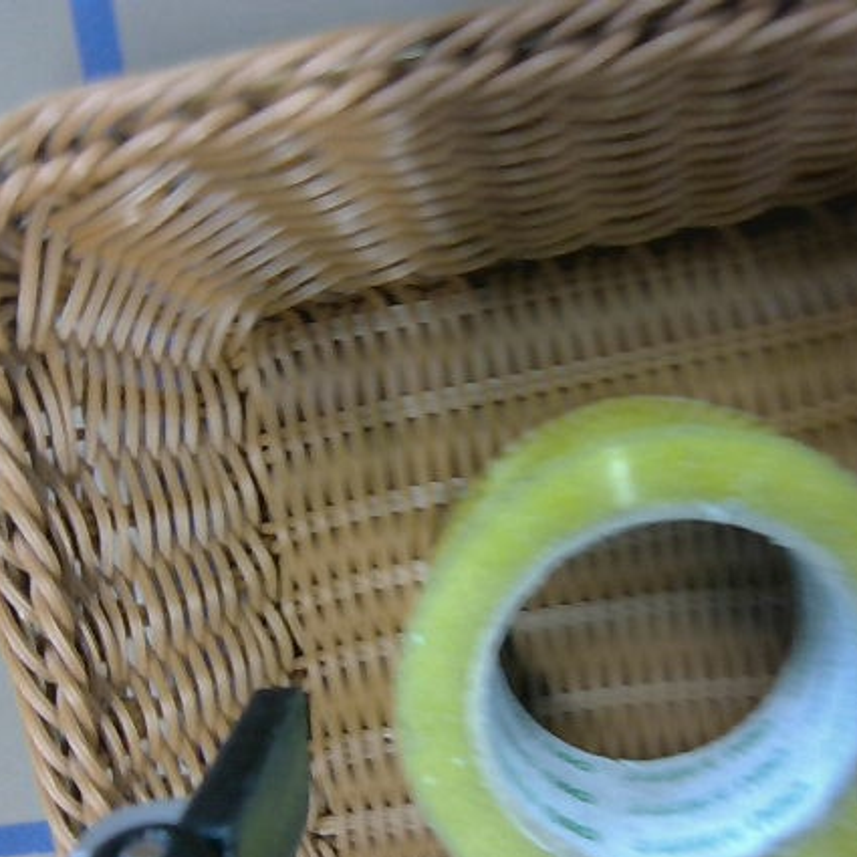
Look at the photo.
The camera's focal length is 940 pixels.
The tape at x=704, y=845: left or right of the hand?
With the gripper as reference, the tape at x=704, y=845 sits to the right.
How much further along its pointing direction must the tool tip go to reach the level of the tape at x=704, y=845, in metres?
Measured along the approach axis, the fingertips are short of the tape at x=704, y=845 by 0.028 m.
